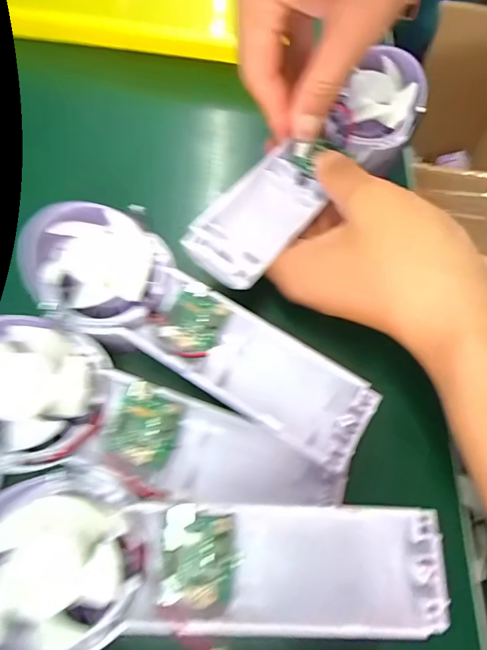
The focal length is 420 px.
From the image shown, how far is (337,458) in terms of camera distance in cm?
18.3

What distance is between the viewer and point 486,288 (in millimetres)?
166

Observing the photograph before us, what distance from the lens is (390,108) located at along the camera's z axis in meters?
0.236

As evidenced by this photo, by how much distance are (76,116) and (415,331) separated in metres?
0.336

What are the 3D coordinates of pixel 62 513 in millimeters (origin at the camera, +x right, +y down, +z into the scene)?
(-67, 70, 156)

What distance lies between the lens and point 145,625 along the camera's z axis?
152 mm

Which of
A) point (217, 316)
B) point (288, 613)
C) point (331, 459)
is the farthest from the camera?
point (217, 316)

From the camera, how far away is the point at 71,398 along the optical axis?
177mm

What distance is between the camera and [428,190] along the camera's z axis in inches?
27.98

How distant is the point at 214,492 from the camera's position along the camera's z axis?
18.3 centimetres

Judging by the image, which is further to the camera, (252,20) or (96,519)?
(252,20)

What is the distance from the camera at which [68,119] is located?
1.185 ft

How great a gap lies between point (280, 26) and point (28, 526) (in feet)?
0.758

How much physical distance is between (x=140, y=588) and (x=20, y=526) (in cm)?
5.0

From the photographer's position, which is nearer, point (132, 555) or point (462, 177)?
point (132, 555)

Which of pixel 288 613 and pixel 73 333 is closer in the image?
pixel 288 613

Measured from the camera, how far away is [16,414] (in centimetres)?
16.4

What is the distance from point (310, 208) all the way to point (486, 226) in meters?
0.671

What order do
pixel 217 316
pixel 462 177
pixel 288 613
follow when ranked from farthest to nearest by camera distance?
pixel 462 177, pixel 217 316, pixel 288 613

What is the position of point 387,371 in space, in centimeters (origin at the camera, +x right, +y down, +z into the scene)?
(7.9, 2.5, 23.2)

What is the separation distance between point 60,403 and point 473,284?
0.173 metres

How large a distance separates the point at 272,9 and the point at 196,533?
0.722 feet

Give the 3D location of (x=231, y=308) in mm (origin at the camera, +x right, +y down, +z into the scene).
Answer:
(-6, -8, 207)
